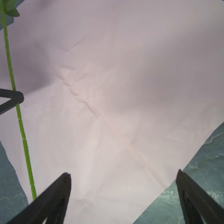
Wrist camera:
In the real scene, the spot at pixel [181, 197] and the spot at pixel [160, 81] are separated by 163 mm, point to point.
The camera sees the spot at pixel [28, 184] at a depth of 331 mm.
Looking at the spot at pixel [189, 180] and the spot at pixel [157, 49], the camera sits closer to the spot at pixel [189, 180].
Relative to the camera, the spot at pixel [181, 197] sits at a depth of 84 mm.
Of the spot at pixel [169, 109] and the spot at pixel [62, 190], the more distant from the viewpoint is the spot at pixel [169, 109].
